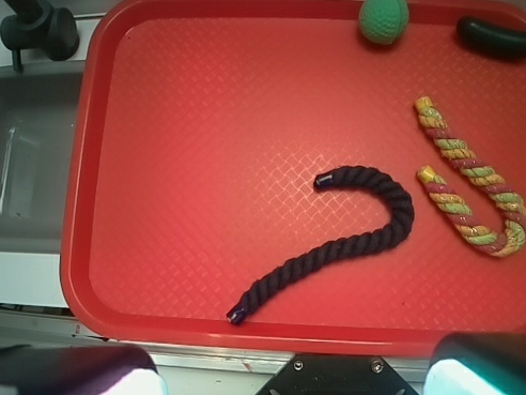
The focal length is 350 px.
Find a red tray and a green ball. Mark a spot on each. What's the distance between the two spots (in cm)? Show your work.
Red tray: at (174, 140), depth ≈ 29.7 cm
Green ball: at (384, 17), depth ≈ 27.8 cm
Gap across the image ≈ 20.0 cm
Depth gap = 29.7 − 27.8 = 1.9 cm
Straight-line distance = √(gap across the image² + depth gap²) = √(20.0² + 1.9²) = 20.1 cm
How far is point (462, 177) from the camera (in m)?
0.287
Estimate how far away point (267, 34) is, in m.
0.305
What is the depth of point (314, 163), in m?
0.292
